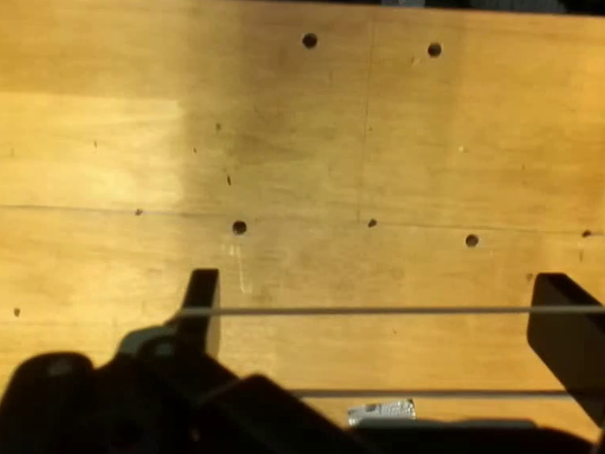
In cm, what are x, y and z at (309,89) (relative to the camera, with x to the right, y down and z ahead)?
(0.4, -8.8, 37.4)

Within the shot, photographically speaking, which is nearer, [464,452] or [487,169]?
[464,452]

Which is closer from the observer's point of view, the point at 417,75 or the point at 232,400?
the point at 232,400

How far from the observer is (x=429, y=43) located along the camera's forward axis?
0.370 m

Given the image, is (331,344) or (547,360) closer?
(547,360)

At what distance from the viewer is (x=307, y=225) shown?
0.399 metres

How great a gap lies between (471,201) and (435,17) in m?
0.121

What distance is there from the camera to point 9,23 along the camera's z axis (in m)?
0.354

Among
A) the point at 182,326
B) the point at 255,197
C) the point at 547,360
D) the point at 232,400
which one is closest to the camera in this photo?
the point at 232,400

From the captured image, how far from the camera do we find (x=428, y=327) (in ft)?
1.391

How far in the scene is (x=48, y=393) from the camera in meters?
0.099

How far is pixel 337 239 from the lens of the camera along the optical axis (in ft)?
1.321

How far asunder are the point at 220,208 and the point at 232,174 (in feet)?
0.080

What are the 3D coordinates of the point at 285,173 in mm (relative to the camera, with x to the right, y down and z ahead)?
(-12, -36, 387)

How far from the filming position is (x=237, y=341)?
418 mm

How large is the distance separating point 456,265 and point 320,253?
93 millimetres

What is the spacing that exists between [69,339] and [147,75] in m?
0.195

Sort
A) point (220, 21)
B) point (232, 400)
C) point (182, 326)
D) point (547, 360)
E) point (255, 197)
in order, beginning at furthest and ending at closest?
point (255, 197) > point (220, 21) > point (547, 360) > point (182, 326) > point (232, 400)

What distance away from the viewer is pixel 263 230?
398 mm

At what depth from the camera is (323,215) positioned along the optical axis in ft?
1.304

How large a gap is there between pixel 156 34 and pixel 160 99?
0.132 ft

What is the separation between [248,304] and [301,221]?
2.78 inches

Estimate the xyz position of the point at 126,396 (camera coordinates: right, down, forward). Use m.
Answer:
(-0.033, 0.032, 0.110)
